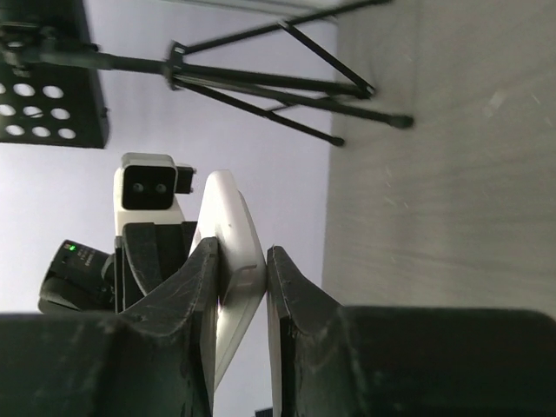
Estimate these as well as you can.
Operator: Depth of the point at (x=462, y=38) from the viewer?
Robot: Close to 15.3 in.
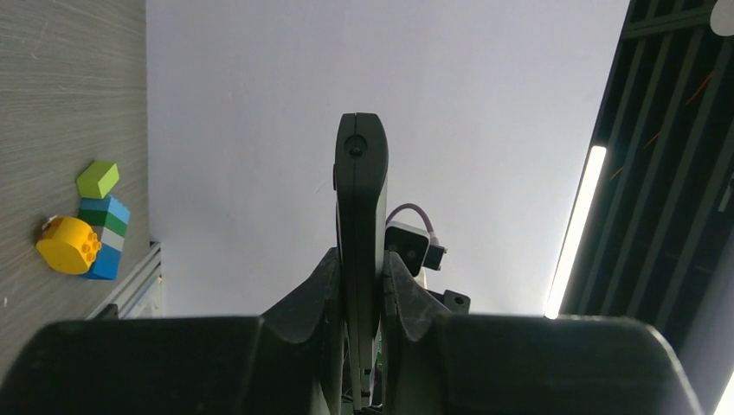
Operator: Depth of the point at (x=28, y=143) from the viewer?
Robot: Close to 14.1 in.
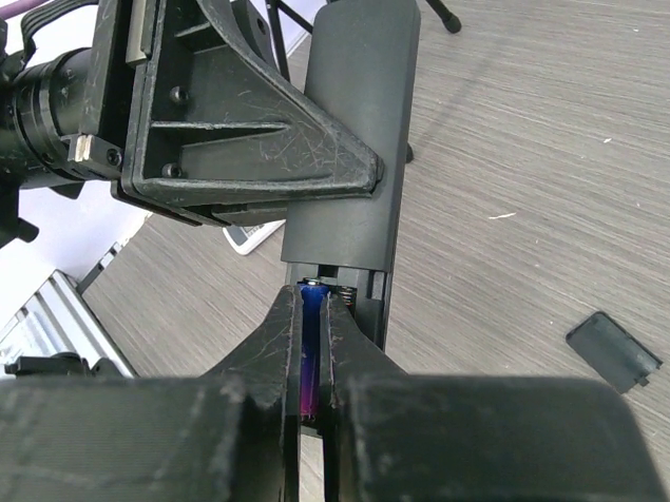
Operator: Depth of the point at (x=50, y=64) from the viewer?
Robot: Close to 7.6 in.
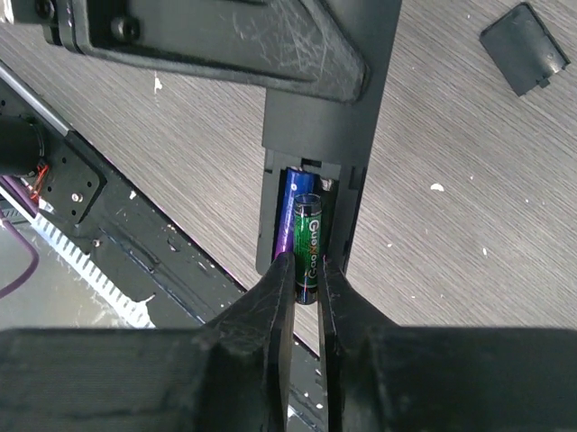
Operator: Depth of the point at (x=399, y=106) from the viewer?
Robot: Close to 12.3 in.
